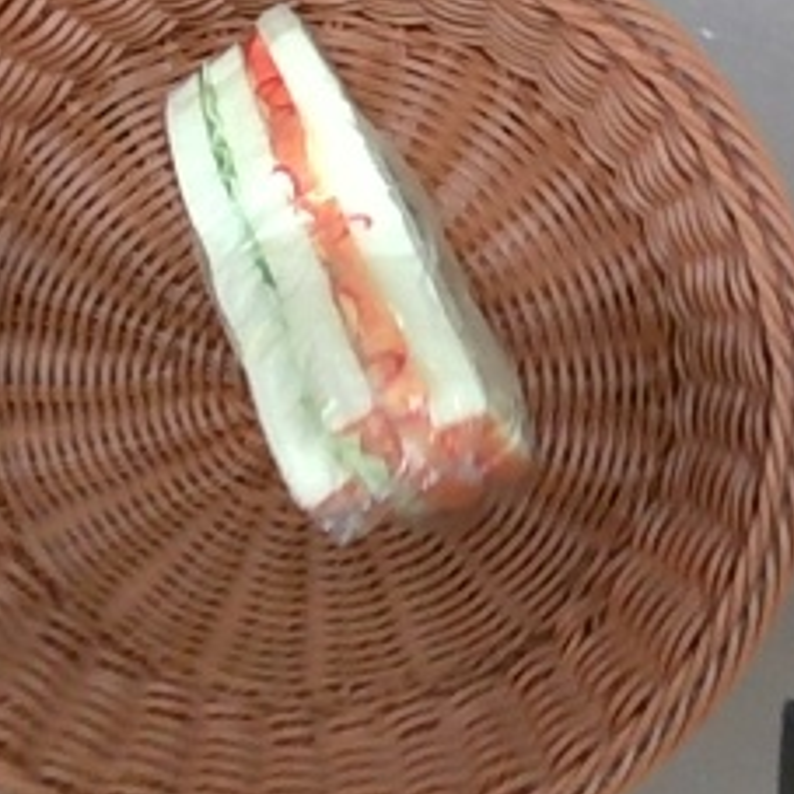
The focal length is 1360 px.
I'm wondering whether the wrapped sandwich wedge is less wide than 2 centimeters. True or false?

false

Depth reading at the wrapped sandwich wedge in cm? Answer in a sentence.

It's roughly 32.0 centimeters from the lens.

